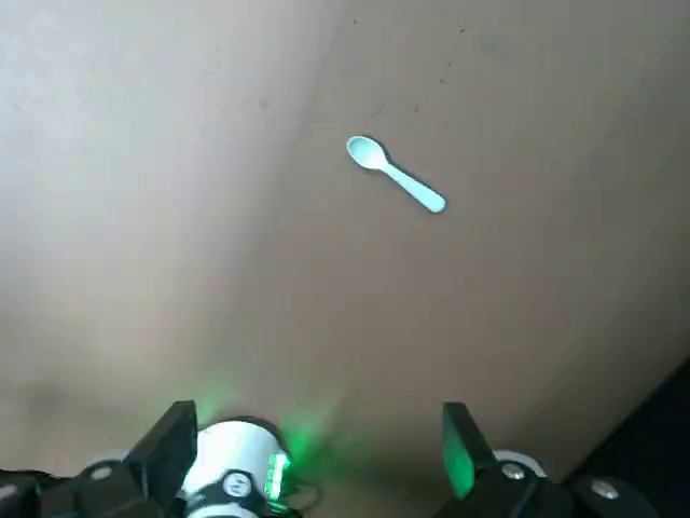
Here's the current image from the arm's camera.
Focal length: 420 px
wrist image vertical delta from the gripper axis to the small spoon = up by 4.8 inches
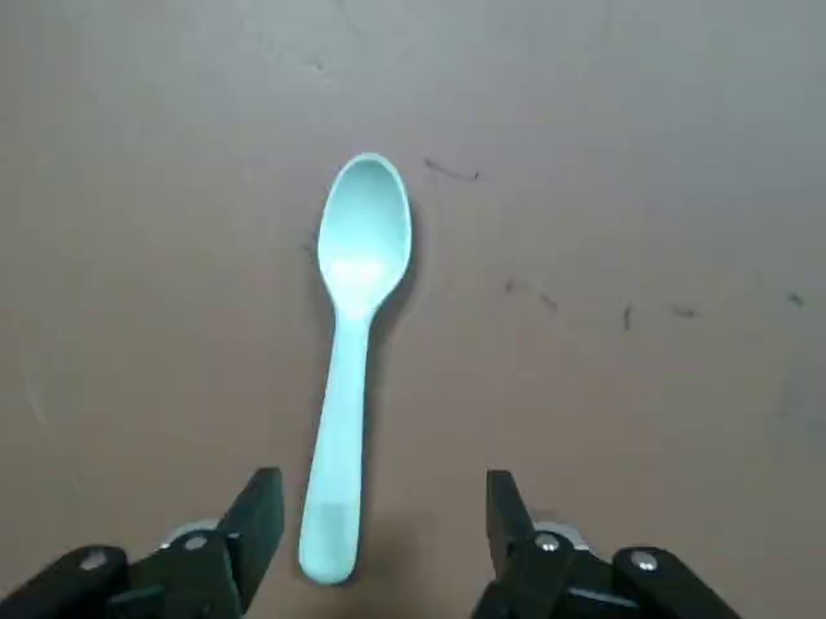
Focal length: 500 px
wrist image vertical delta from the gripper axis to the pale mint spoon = up by 1.6 inches
